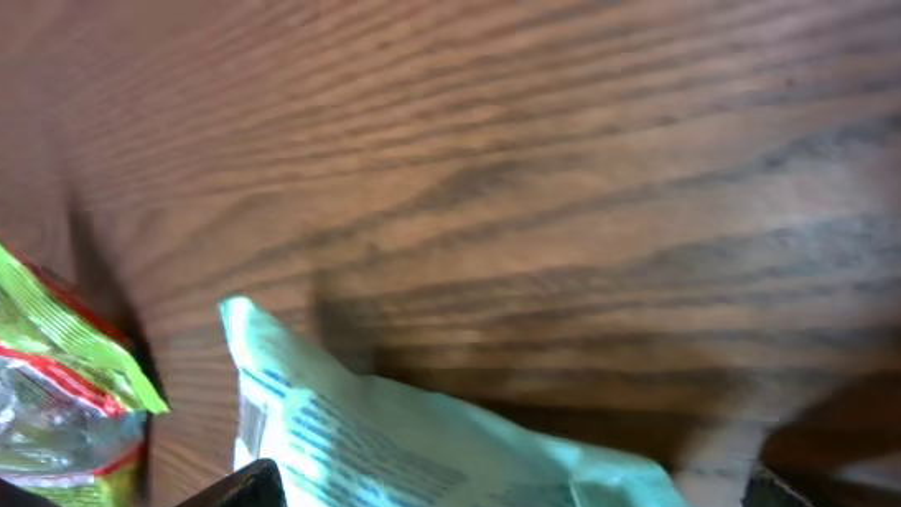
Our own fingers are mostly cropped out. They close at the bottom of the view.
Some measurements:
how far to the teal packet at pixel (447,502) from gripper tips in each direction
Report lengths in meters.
0.013 meters to the left, 0.016 meters down and 0.013 meters forward from the fingertips.
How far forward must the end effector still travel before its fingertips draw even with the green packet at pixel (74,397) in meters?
The green packet at pixel (74,397): 0.141 meters.
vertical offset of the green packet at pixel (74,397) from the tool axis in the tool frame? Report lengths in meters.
The up/down offset of the green packet at pixel (74,397) from the tool axis, in the gripper's frame, is 0.082 meters down.
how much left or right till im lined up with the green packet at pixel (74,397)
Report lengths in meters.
It comes to 0.214 meters to the left.
